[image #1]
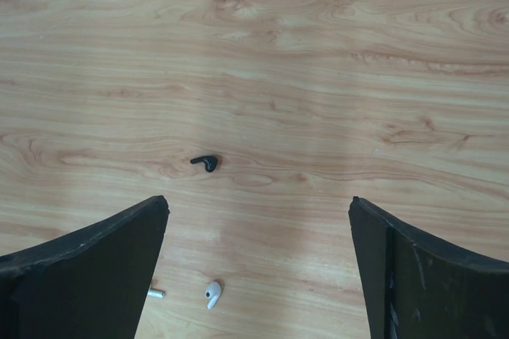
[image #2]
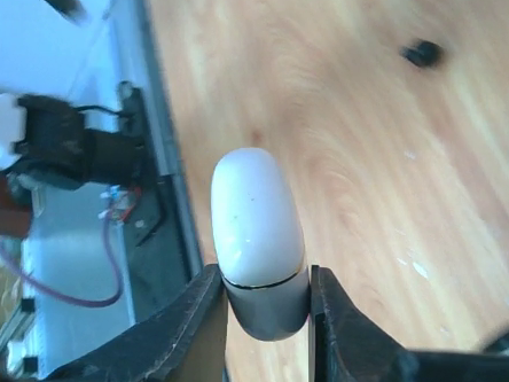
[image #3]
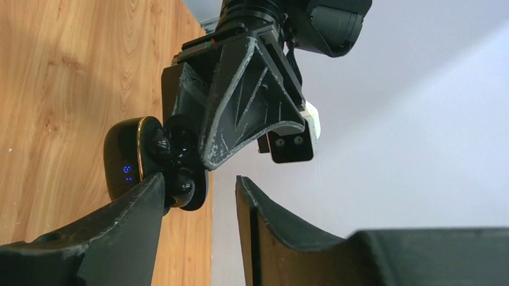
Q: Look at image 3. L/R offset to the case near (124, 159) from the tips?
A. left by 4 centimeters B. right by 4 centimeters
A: A
